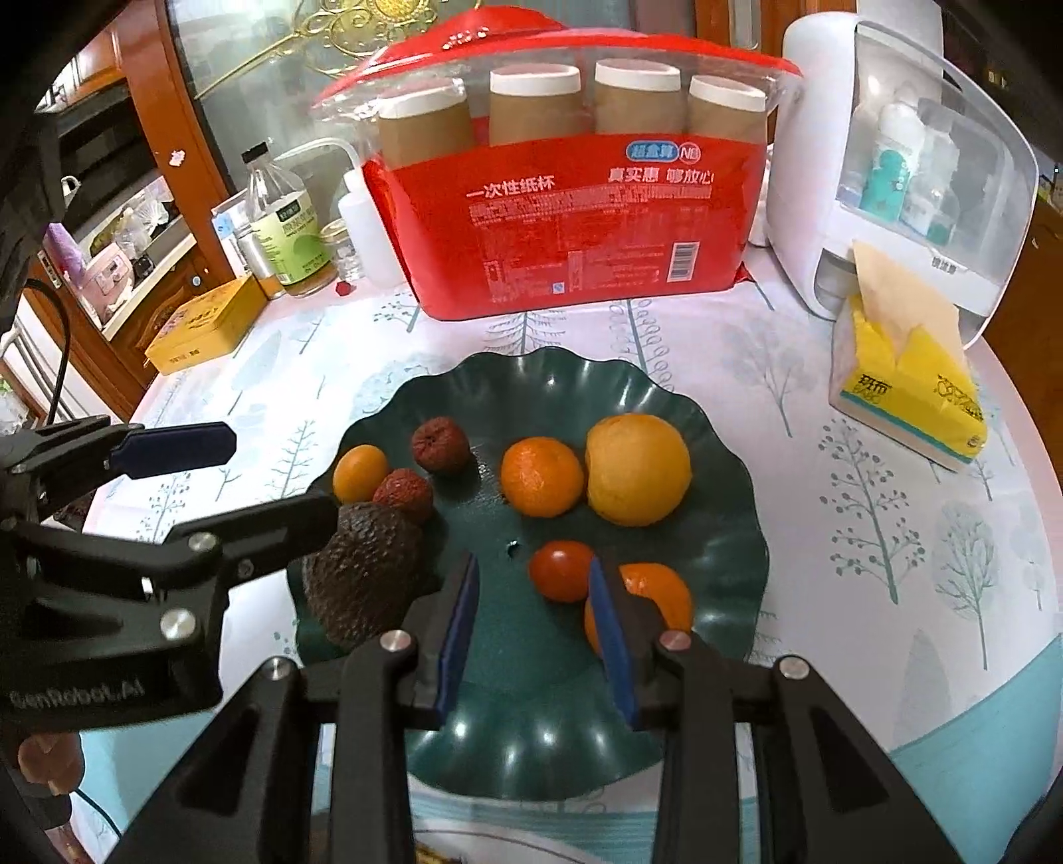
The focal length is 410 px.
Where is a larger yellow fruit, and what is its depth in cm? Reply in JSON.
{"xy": [640, 475], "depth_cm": 17.1}
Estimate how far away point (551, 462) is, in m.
0.186
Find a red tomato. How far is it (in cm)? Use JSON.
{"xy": [559, 571], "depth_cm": 16.9}
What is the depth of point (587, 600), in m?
0.163
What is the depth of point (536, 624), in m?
0.178
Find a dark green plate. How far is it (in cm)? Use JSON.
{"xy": [533, 727], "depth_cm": 14.9}
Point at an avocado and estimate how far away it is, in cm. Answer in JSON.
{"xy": [363, 583], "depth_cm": 14.7}
